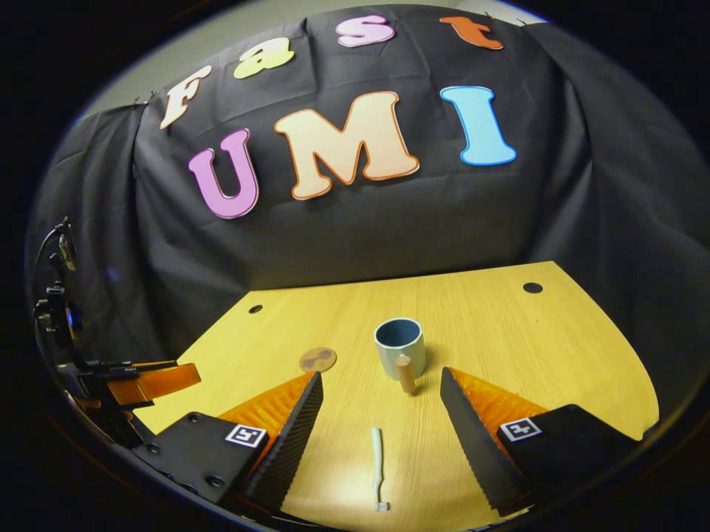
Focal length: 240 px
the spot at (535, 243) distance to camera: 59.2 cm
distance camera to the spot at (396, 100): 51.0 cm
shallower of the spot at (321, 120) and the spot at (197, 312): the spot at (321, 120)
